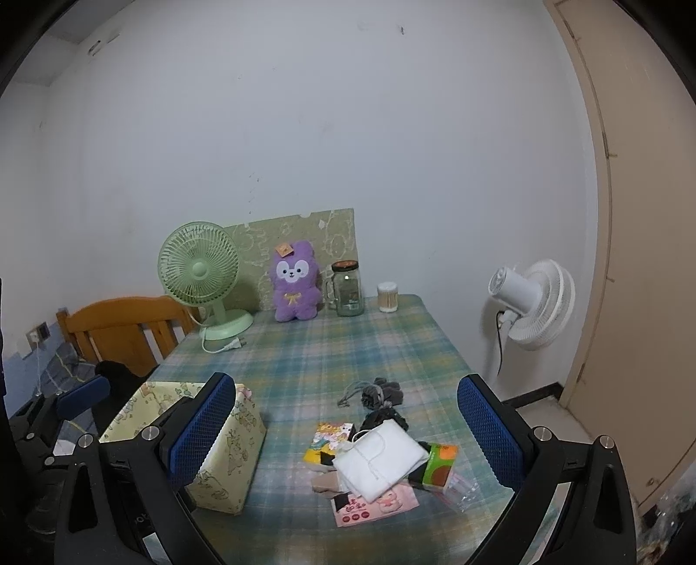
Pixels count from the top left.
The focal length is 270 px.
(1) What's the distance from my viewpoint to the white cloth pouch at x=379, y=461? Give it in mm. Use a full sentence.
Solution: Along the camera's viewing axis, the white cloth pouch at x=379, y=461 is 252 millimeters out.
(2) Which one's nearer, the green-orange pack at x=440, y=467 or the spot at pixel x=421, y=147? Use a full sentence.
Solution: Between the spot at pixel x=421, y=147 and the green-orange pack at x=440, y=467, the nearer to the camera turns out to be the green-orange pack at x=440, y=467.
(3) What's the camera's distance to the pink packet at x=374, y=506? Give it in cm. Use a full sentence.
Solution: Seen from the camera, the pink packet at x=374, y=506 lies at a depth of 22.9 centimeters.
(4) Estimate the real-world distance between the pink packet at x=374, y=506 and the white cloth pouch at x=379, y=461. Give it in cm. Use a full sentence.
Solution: As the crow flies, the pink packet at x=374, y=506 to the white cloth pouch at x=379, y=461 is 5.8 centimeters.
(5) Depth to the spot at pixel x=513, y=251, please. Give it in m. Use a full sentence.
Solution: In this image, the depth of the spot at pixel x=513, y=251 is roughly 0.800 meters.
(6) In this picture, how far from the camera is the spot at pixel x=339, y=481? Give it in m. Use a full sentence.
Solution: The depth of the spot at pixel x=339, y=481 is 0.262 meters.
